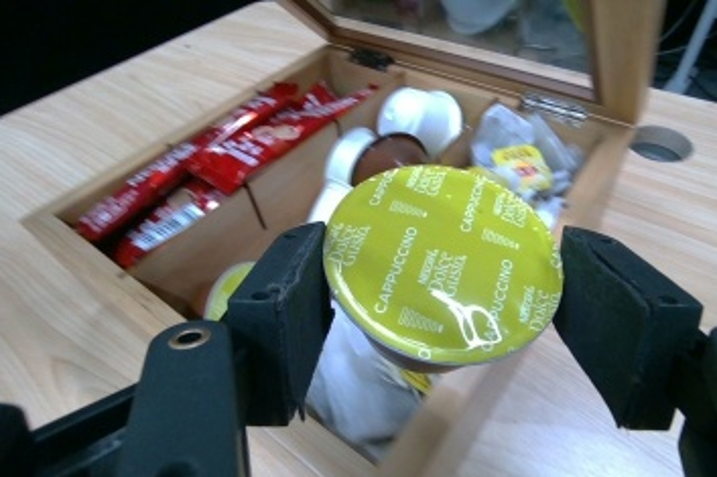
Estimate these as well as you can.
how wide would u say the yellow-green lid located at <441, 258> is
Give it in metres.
About 0.045 m, judging by the image.

